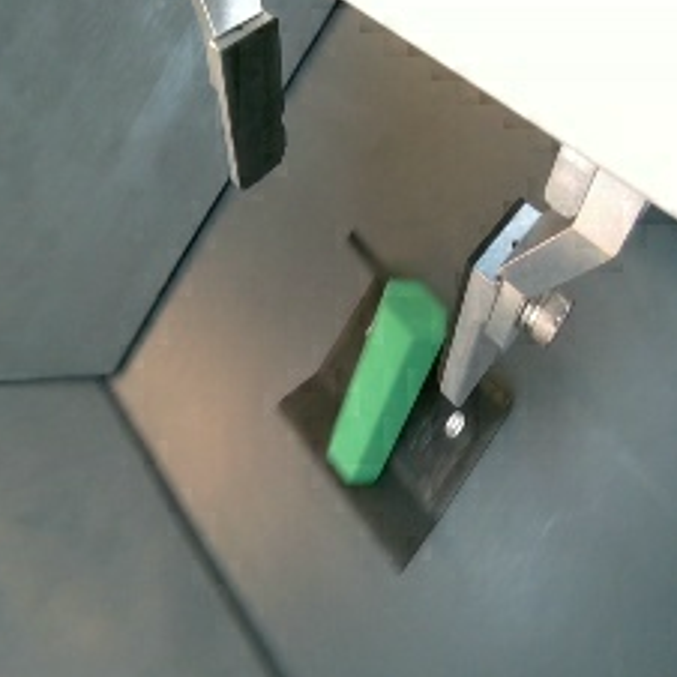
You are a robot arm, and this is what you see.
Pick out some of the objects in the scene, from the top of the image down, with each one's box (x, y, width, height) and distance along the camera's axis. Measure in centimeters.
1. black metal plate: [282, 279, 230, 290], 32.2 cm
2. green hexagonal block: [327, 279, 119, 206], 25.0 cm

